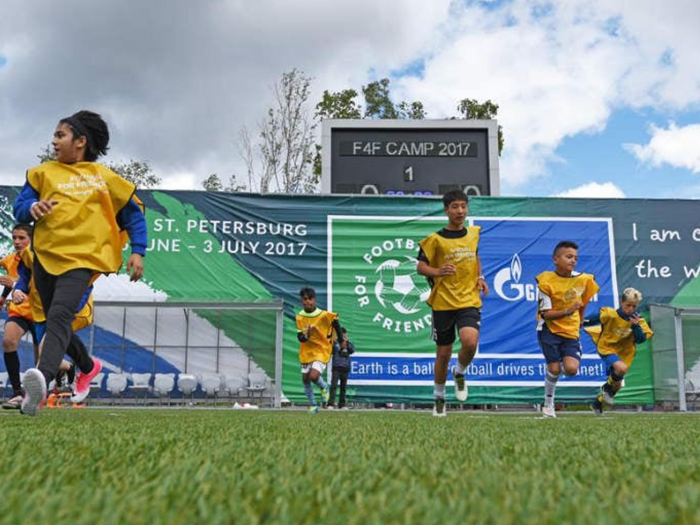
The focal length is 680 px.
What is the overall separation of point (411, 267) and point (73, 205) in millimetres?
9736

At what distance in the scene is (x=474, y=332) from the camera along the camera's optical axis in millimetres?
6538

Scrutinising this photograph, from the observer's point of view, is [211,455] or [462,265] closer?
[211,455]

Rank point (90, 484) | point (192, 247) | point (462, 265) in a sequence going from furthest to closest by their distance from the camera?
1. point (192, 247)
2. point (462, 265)
3. point (90, 484)

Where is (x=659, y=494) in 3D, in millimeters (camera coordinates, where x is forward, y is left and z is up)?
(1399, -618, -464)

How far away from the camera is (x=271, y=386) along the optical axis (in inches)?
519

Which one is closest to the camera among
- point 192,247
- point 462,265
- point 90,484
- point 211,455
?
point 90,484

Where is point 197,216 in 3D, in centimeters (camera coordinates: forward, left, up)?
(1325, 301, 90)

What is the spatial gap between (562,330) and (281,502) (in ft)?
24.5

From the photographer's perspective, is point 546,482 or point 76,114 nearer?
point 546,482

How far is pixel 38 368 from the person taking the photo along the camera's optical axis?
11.8ft

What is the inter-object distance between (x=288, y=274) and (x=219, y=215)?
1.81 metres

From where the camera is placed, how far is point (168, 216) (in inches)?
518

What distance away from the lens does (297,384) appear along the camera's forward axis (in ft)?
41.9

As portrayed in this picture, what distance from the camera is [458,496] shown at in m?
1.31

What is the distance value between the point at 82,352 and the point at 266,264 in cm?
766

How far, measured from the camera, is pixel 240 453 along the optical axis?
208cm

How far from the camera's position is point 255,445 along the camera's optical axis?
2.43 meters

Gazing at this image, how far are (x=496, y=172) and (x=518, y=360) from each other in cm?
359

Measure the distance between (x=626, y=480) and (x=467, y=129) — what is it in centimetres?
1109

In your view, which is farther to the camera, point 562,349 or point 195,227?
point 195,227

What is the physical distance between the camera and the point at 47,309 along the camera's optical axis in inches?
158

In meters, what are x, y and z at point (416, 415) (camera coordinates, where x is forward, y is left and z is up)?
(7.91, -0.76, -1.76)
